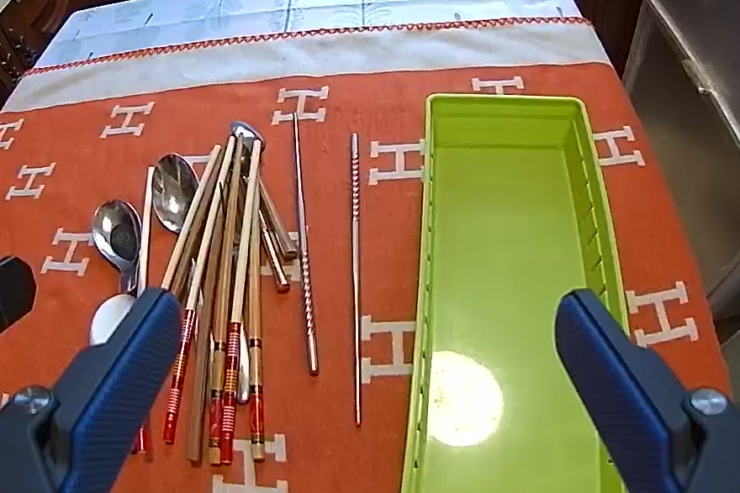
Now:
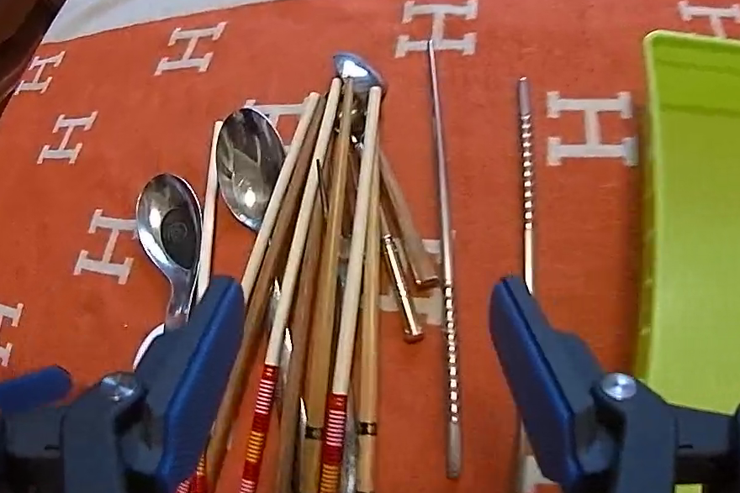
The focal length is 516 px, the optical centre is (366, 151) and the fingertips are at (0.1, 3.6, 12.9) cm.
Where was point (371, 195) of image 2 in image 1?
[254, 207]
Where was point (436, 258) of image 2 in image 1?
[296, 242]
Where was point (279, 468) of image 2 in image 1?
[196, 376]
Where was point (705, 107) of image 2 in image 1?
[479, 143]
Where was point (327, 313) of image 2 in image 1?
[226, 277]
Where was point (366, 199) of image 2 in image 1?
[251, 209]
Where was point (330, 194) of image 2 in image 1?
[227, 208]
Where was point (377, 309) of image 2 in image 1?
[259, 274]
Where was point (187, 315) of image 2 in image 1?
[131, 294]
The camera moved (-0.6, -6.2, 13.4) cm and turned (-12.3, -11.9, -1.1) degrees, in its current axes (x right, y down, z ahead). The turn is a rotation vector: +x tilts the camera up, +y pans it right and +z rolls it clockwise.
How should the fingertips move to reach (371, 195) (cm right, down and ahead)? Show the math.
In image 1: (254, 207)
Lens distortion: small
Without the rotation = (254, 207) rotated by (12.3, 11.9, 1.1) degrees = (363, 94)
Parallax in y = 94 - 195 = -101 px
Pixels from centre = 94 - 151 = -57 px
Depth = (focal length * move down - pixels from centre * move ahead) / parallax = (516 * (-6.2) - (-57) * 13.4) / (-101) = (-3199.2 - (-763.8)) / (-101) = -2435.4 / (-101) = 24.1 cm
Right of the camera = (x - centre x) * depth / focal length = (371 - 366) * 24.1 / 516 = 0.2 cm
Down from the camera = (y - centre y) * depth / focal length = (195 - 151) * 24.1 / 516 = 2.1 cm
Offset = (right, down, depth) - fingertips = (0.2, 2.1, 24.1) - (0.1, 3.6, 12.9) = (0.1, -1.5, 11.2) cm
Between the fingers? no
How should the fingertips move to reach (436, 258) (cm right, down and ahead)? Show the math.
In image 1: (296, 242)
Lens distortion: small
Without the rotation = (296, 242) rotated by (12.3, 11.9, 1.1) degrees = (404, 129)
Parallax in y = 129 - 258 = -129 px
Pixels from centre = 129 - 151 = -22 px
Depth = (focal length * move down - pixels from centre * move ahead) / parallax = (516 * (-6.2) - (-22) * 13.4) / (-129) = (-3199.2 - (-294.8)) / (-129) = -2904.4 / (-129) = 22.5 cm
Right of the camera = (x - centre x) * depth / focal length = (436 - 366) * 22.5 / 516 = 3.1 cm
Down from the camera = (y - centre y) * depth / focal length = (258 - 151) * 22.5 / 516 = 4.7 cm
Offset = (right, down, depth) - fingertips = (3.1, 4.7, 22.5) - (0.1, 3.6, 12.9) = (3.0, 1.1, 9.6) cm
Between the fingers? no
